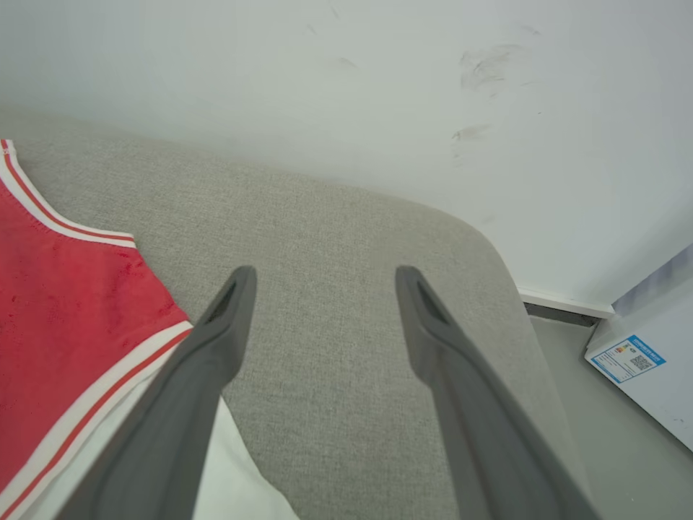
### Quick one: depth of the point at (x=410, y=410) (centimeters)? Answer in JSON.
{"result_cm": 23.1}

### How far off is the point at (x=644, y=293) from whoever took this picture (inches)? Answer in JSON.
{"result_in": 30.9}

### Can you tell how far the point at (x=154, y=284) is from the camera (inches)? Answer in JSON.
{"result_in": 8.6}

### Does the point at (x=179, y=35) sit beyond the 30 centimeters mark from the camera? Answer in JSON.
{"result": true}

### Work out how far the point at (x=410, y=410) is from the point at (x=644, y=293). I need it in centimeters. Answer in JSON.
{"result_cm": 81.8}

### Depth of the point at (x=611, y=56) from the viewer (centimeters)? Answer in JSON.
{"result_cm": 45.7}

